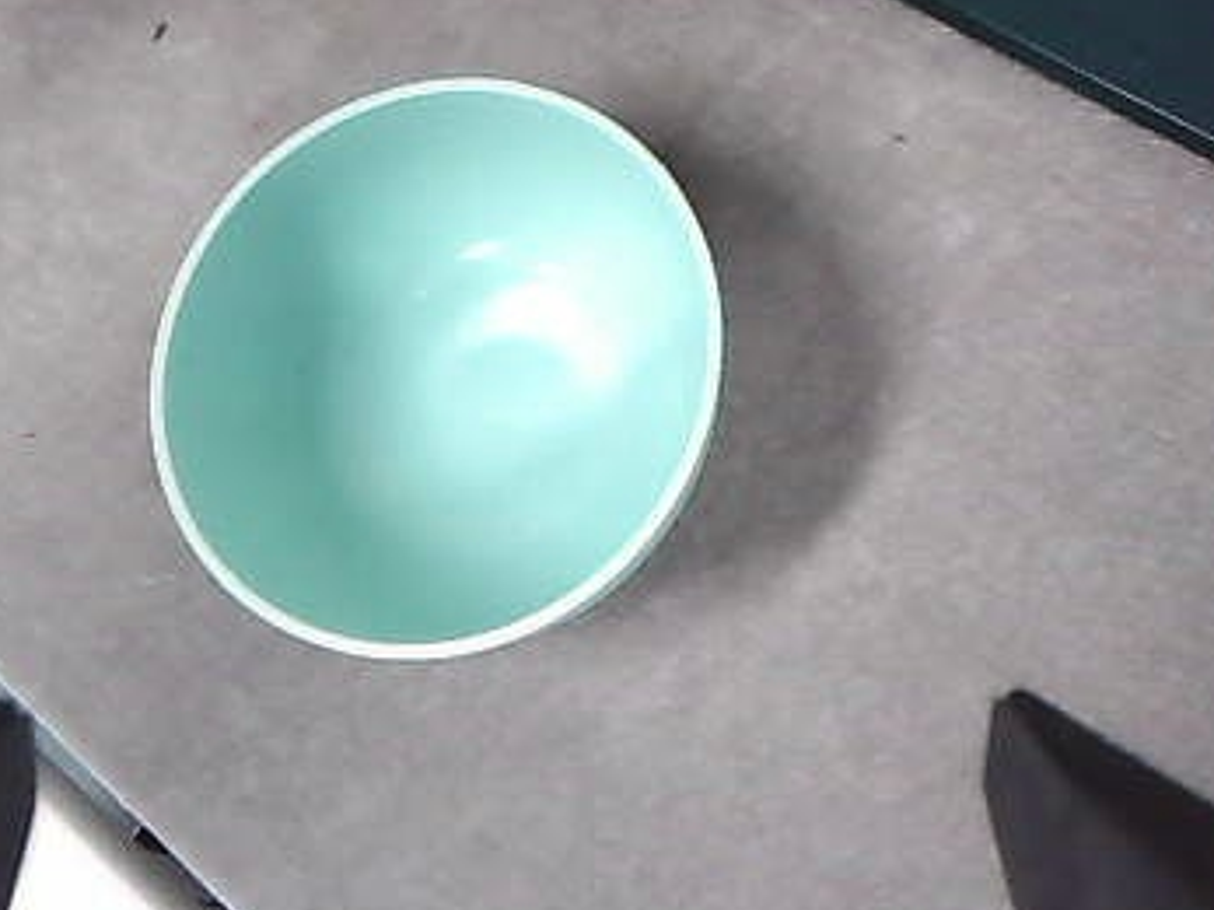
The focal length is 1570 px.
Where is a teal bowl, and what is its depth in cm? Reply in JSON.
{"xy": [439, 372], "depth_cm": 36.6}
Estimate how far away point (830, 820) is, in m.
0.316
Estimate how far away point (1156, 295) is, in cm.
32.5
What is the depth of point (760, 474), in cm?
34.0
